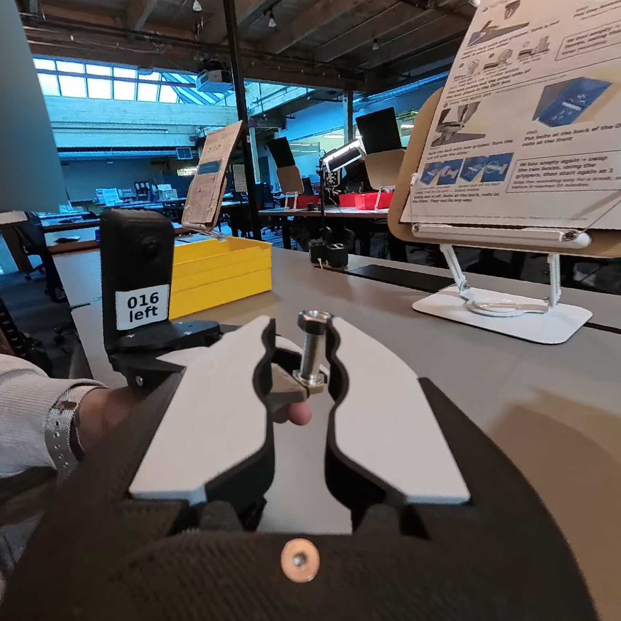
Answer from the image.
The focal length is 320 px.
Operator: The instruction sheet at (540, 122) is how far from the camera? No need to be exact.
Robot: 42 centimeters or so.
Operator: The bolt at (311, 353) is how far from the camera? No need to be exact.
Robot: 16 centimeters or so.
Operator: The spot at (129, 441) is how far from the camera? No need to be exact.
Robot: 7 centimeters or so.
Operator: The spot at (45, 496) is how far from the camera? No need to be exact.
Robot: 64 centimeters or so.
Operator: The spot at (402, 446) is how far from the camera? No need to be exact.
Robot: 7 centimeters or so.
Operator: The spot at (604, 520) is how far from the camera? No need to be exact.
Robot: 20 centimeters or so.
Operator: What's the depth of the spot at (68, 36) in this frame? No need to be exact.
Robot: Maybe 471 centimeters.
